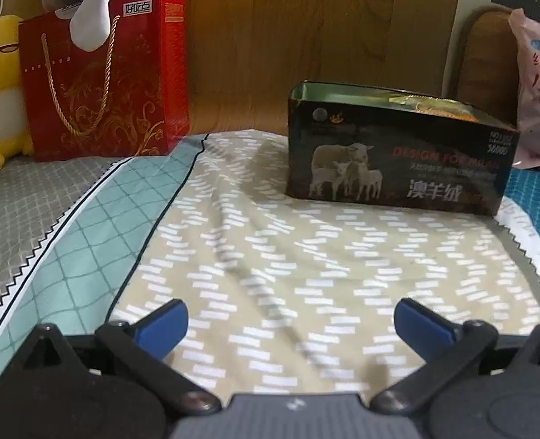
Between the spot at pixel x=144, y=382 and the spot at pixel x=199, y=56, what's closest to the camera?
The spot at pixel x=144, y=382.
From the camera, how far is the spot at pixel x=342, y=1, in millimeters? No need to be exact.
Around 331 millimetres.
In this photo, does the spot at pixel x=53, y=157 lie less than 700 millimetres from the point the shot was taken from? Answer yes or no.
Yes.
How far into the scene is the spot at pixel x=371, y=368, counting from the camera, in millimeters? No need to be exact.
Around 136 millimetres.
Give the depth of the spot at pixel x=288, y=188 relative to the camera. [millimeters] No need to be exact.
Around 267 millimetres.
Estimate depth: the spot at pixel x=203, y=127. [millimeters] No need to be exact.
Around 436 millimetres.
